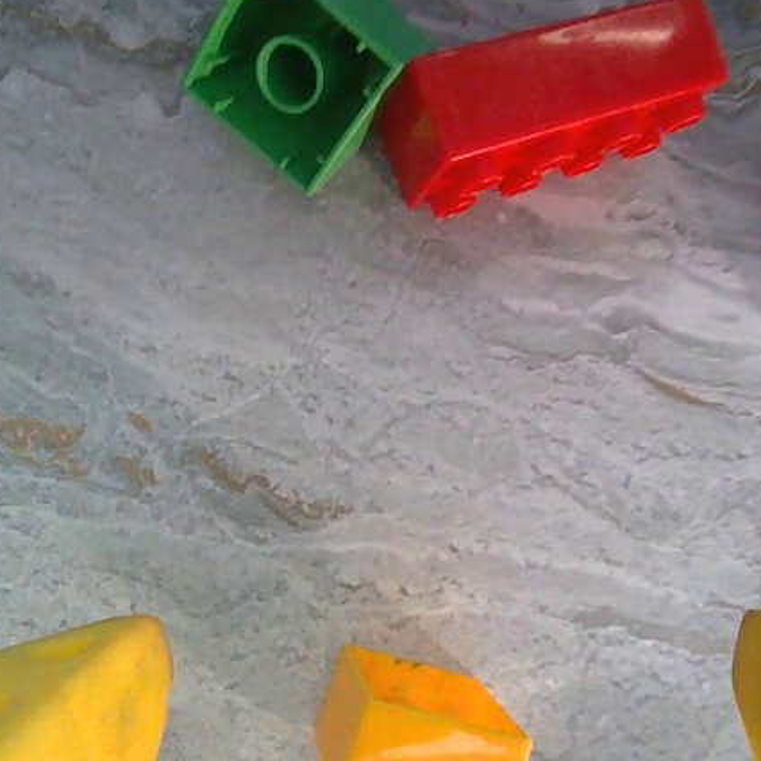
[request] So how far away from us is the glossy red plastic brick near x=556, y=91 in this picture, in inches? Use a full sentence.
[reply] From the viewpoint of this photo, the glossy red plastic brick near x=556, y=91 is 5 inches away.
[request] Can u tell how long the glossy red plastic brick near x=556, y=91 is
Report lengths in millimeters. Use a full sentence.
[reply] From one end to the other, the glossy red plastic brick near x=556, y=91 is roughly 70 millimeters.
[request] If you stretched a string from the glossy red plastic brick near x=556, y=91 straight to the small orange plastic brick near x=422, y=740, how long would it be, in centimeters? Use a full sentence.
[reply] The glossy red plastic brick near x=556, y=91 and the small orange plastic brick near x=422, y=740 are 12 centimeters apart.
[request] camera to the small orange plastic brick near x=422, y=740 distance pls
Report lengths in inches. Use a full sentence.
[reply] The camera sees the small orange plastic brick near x=422, y=740 at a depth of 5 inches.
